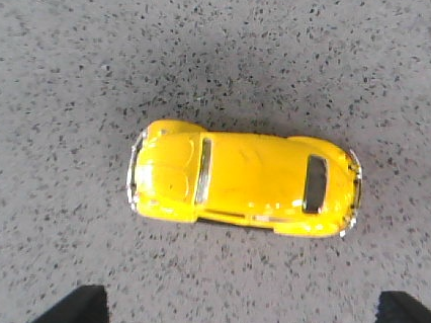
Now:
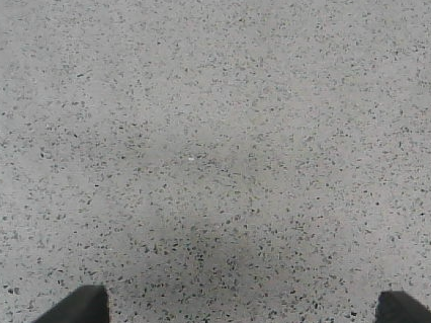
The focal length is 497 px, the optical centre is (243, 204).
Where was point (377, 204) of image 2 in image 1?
hidden
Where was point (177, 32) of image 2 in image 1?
[105, 45]
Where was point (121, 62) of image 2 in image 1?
[33, 107]
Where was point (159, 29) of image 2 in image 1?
[78, 42]
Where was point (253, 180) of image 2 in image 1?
[229, 288]
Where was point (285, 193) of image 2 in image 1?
[273, 305]
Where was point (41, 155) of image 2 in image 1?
out of view
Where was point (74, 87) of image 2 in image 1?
out of view
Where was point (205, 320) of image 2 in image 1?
out of view
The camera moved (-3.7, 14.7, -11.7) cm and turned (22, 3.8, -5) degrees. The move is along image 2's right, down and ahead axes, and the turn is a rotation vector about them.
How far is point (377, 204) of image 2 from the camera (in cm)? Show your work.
Same point in image 1: hidden, so can't triangulate
Depth by eye ≈ 32.7 cm
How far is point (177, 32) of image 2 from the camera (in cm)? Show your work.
Same point in image 1: (105, 45)
Lens distortion: small
With the camera's turn undone = (105, 45) rotated by (-22, -3.8, 5) degrees = (82, 227)
Shift in y = 227 − 32 = 195 px
Pixels from centre = 227 − 204 = 23 px
Depth = (focal length × move down − pixels from centre × move ahead) ÷ shift = (497 × 14.7 − 23 × (-11.7)) ÷ 195 = (7305.9 − (-269.1)) ÷ 195 = 7575 ÷ 195 = 38.8 cm
